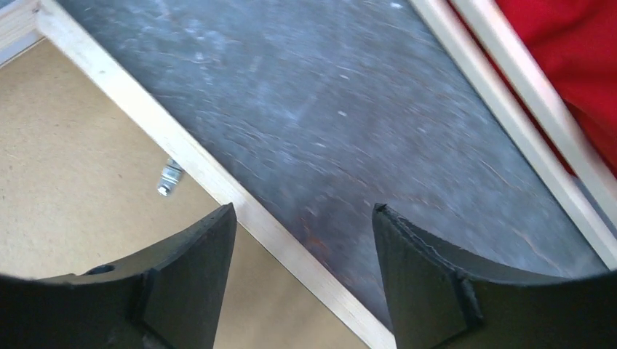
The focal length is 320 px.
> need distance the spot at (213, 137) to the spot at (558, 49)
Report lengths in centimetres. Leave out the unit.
23.2
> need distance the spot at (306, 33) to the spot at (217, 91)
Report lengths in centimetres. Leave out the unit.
7.3
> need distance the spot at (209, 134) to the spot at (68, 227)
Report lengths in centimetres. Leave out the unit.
8.5
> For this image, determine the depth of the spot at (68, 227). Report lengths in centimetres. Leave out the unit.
15.5
